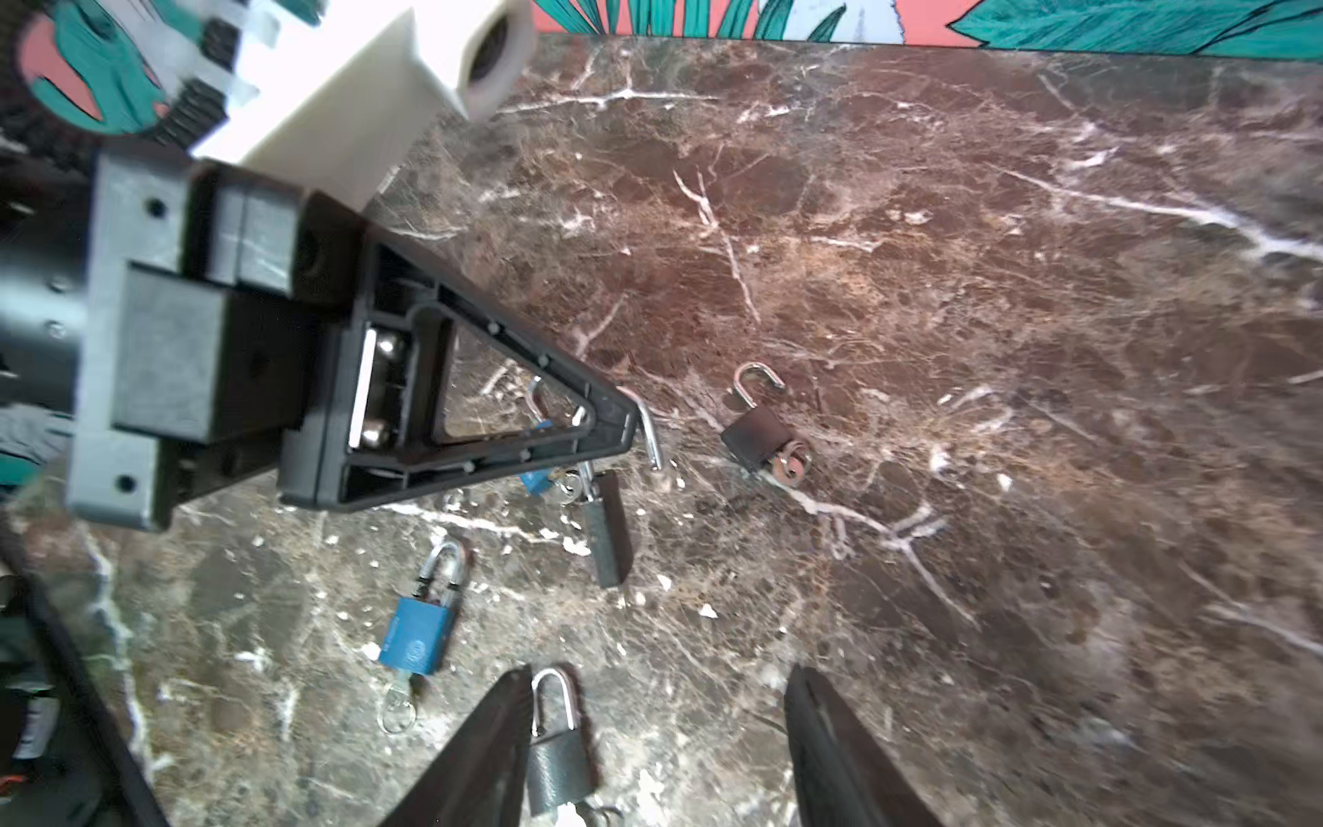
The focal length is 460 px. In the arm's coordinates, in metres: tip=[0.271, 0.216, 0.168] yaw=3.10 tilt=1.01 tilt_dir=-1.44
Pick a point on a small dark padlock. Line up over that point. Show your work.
Small dark padlock: pixel (562, 782)
Going straight down, the gripper lands at: (737, 703)
Offset right in the image ≈ -0.085 m
Offset up in the image ≈ -0.031 m
Image right, in the arm's axes = (cos(yaw), sin(yaw)) = (cos(3.10), sin(3.10)) = (-0.999, 0.042)
Image up, in the arm's axes = (-sin(yaw), cos(yaw)) = (-0.042, -0.999)
Move = offset right · image right + offset up · image up = -0.085 · (-0.999, 0.042) + (-0.031) · (-0.042, -0.999) = (0.086, 0.027) m
Goal = tip + move = (0.271, 0.216) + (0.086, 0.027) = (0.357, 0.243) m
Distance to move = √(0.086² + 0.027²) = 0.090 m
Lined up before moving (within 0.02 m)? 0.090 ≥ 0.02, so no
